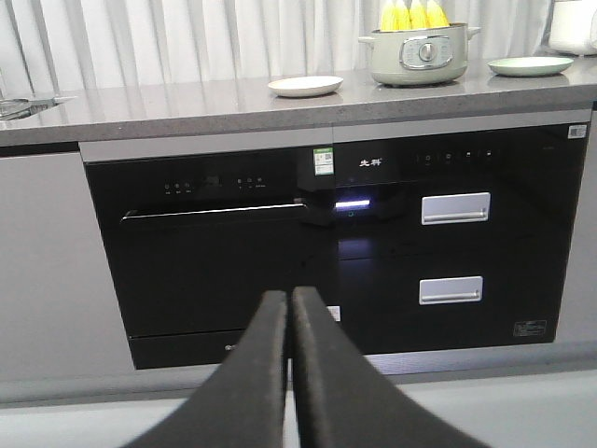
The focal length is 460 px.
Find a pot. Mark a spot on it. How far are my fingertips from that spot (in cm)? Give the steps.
Where the fingertips would meet: at (287, 320), depth ≈ 12.0 cm
Pot: at (430, 55), depth ≈ 106.5 cm
Ahead = object depth − fingertip depth = 106.5 − 12.0 = 94.5 cm
Right of the fingertips ≈ 33.2 cm
Down from the fingertips ≈ -37.7 cm
Straight-line distance = √(ahead² + right² + down²) = √(94.5² + 33.2² + (-37.7)²) = 107.0 cm
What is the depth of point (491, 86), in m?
1.063
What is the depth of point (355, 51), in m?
1.634
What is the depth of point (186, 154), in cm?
106.2
